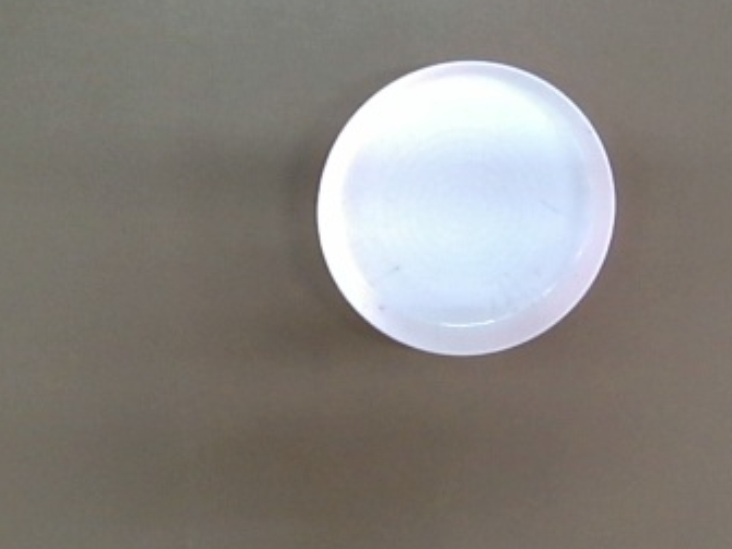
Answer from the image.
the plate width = 18.4 centimeters
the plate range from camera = 53.0 centimeters
